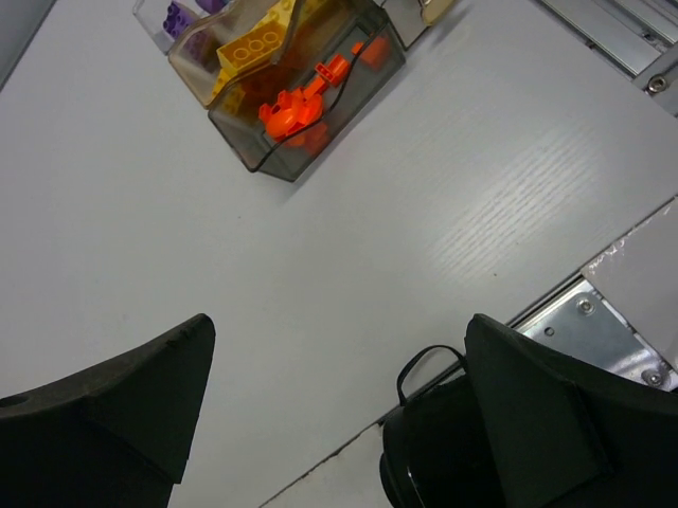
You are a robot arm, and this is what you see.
Along the tool axis, the yellow lego located at (252,48) sits beyond the tool tip by 0.308 metres.
From the fingertips, the distance to the purple lego located at (180,18) comes to 0.416 metres.
The yellow lego located at (252,48) is positioned to the gripper's left.
